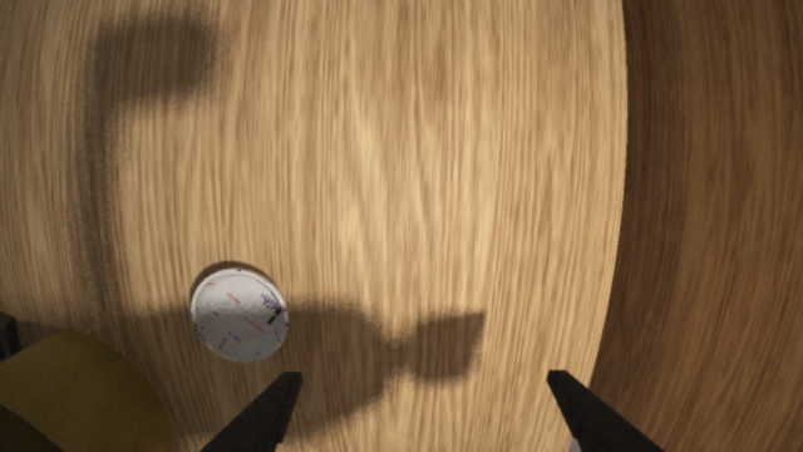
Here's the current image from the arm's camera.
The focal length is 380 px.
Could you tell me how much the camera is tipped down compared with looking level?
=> roughly 74 degrees
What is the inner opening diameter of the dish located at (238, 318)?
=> roughly 5 cm
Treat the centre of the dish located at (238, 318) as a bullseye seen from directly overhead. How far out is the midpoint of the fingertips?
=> roughly 9 cm
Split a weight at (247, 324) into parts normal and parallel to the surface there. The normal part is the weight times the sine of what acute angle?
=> roughly 90 degrees
